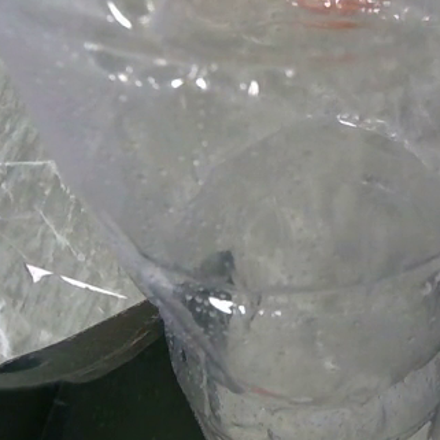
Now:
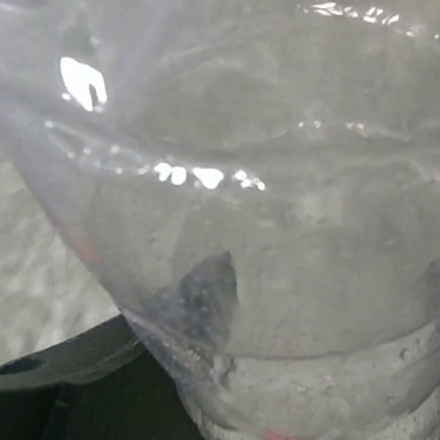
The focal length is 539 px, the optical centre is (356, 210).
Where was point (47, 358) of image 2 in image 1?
on the gripper
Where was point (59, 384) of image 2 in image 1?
on the gripper
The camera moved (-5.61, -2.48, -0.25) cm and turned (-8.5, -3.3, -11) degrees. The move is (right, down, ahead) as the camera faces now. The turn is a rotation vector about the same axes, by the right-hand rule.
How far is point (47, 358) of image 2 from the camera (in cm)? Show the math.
In image 1: it moves with the camera, so can't triangulate
Depth: about 8.0 cm
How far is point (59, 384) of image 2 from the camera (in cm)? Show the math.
In image 1: it moves with the camera, so can't triangulate
Depth: about 6.5 cm
